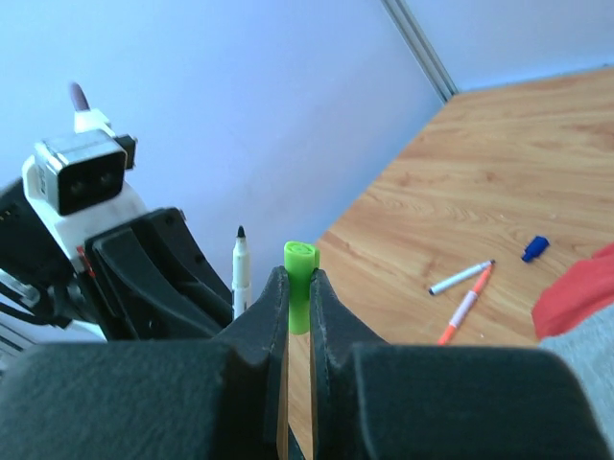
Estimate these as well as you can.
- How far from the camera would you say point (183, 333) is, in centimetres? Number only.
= 21.8
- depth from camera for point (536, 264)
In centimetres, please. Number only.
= 41.2
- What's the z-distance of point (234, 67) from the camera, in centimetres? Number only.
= 73.3
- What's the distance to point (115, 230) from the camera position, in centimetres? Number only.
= 22.5
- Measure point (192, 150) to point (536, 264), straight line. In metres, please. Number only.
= 0.612
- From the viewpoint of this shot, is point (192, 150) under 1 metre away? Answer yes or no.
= Yes
